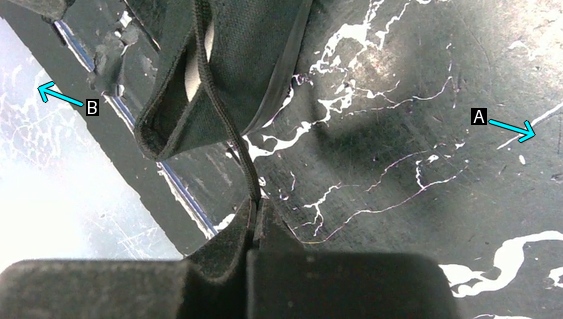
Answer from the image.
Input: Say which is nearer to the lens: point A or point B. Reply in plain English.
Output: Point A is closer to the camera.
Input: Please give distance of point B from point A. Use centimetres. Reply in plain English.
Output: Close to 37.9cm.
